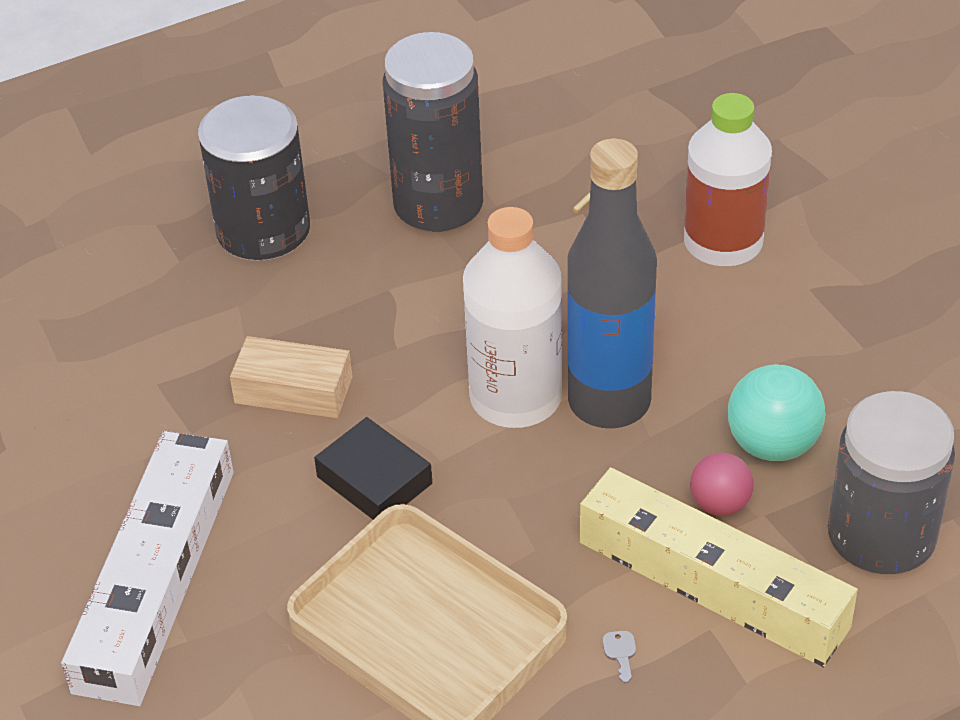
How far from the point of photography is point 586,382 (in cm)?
140.8

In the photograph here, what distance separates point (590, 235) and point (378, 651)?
304mm

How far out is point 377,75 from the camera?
1.715 m

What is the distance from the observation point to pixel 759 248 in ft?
5.085

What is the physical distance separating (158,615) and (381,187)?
458mm

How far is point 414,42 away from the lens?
150.6cm

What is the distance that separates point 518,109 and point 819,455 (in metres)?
0.434

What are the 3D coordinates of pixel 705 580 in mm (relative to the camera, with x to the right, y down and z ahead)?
(146, 142, 1306)

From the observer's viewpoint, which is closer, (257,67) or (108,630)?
(108,630)

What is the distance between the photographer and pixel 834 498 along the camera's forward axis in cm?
132.7

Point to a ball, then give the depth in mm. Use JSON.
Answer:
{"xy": [721, 484], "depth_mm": 1348}

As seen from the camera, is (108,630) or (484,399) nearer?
(108,630)

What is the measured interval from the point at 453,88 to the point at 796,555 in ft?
1.383

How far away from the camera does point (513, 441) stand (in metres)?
1.430

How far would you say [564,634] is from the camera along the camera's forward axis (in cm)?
130.5

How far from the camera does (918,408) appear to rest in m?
1.292

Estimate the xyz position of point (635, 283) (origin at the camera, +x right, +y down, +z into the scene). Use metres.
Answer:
(0.103, -0.051, 1.336)

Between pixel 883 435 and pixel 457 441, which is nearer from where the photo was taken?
pixel 883 435

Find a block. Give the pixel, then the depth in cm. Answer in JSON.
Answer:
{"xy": [291, 377], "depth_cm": 143.9}
